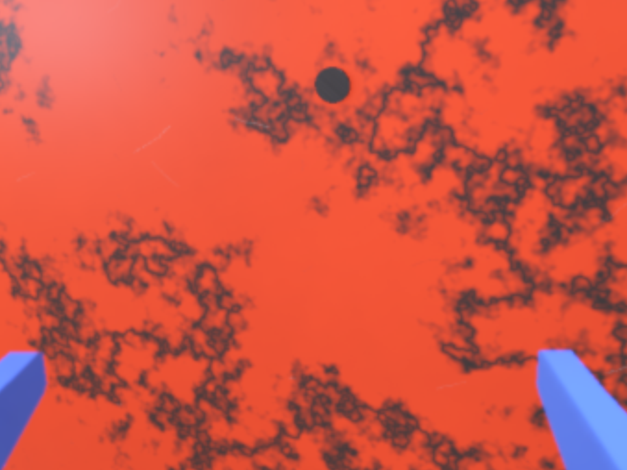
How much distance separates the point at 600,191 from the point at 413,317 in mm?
115

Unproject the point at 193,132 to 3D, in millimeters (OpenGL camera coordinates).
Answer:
(-65, 56, -411)

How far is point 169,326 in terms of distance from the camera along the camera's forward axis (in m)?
0.46

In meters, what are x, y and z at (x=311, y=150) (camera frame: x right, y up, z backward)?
(-0.001, 0.044, -0.392)

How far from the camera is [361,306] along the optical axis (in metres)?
0.41

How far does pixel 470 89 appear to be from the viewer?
0.35 metres

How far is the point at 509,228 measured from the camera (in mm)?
371

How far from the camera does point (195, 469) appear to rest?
0.49 m

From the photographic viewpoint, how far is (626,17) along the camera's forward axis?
0.32 m

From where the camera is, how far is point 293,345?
43.4cm

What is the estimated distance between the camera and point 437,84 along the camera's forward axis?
0.36 metres

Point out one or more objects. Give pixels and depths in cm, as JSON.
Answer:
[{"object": "coin", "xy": [331, 84], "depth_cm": 37.4}]
